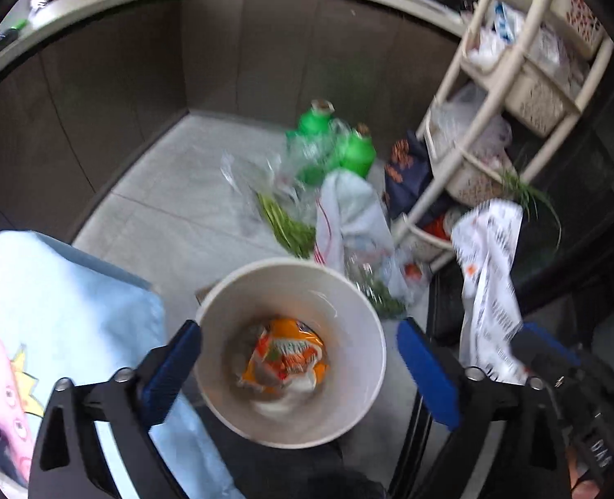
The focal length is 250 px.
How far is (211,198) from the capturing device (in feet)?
2.902

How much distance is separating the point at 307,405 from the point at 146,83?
1.228m

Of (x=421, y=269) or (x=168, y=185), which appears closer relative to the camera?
(x=421, y=269)

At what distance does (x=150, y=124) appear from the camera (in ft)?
2.946

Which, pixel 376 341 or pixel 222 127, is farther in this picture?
pixel 222 127

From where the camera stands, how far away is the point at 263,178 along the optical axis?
831 mm

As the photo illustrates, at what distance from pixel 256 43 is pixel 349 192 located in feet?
2.497

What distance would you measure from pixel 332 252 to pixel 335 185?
0.623 ft

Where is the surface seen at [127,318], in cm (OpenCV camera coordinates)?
(-12.4, 4.7, 13.8)

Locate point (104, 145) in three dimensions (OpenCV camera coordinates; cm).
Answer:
(-78.1, -41.1, 67.9)

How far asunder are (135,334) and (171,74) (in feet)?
4.095

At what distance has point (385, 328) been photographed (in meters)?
0.760

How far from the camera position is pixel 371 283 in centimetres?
77.6

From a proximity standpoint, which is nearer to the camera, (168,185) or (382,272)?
(382,272)

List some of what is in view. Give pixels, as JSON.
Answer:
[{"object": "pink cartoon pig", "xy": [6, 396]}]

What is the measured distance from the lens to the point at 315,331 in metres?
0.398

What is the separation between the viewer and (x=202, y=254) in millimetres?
768

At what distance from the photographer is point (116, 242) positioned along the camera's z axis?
2.355 feet
